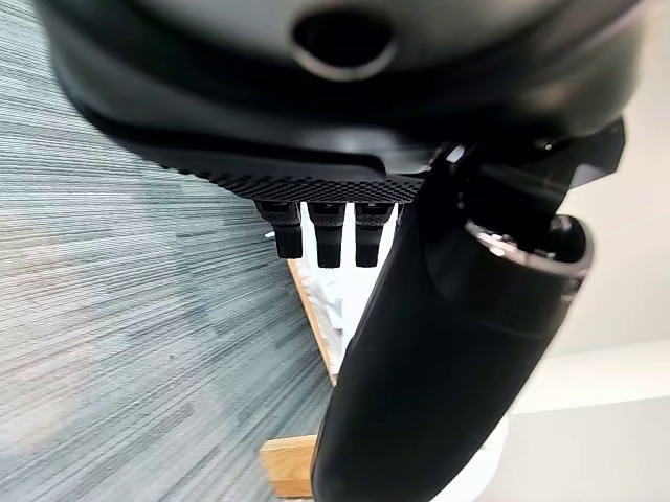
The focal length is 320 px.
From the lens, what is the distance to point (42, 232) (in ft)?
1.87

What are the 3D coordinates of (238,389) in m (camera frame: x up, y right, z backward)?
(-0.336, -0.297, -0.841)

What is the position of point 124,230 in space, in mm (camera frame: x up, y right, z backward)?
(71, -499, -700)

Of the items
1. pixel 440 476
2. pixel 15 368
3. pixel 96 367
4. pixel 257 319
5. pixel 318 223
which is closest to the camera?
pixel 440 476

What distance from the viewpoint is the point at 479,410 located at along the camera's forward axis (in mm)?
67

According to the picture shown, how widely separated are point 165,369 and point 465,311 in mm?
794

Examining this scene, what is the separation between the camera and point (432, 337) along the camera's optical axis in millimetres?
63

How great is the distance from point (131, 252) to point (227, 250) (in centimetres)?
27.3

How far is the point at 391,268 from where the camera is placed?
68 millimetres

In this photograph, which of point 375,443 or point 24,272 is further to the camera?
point 24,272

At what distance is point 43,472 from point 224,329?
42.8cm

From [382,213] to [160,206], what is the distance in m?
0.83

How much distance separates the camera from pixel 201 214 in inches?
35.40

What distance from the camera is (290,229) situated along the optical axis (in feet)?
0.48

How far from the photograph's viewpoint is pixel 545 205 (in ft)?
0.20

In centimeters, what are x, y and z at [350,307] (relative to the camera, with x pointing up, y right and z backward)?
(-9.2, 0.0, -64.5)

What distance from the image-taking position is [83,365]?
1.856ft

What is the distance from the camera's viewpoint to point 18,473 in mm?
448

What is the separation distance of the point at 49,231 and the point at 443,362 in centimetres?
77.2

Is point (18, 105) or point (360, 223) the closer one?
point (360, 223)

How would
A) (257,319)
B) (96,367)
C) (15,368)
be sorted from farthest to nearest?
(257,319) → (96,367) → (15,368)

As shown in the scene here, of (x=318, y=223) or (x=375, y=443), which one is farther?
(x=318, y=223)

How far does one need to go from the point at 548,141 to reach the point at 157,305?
0.82 m
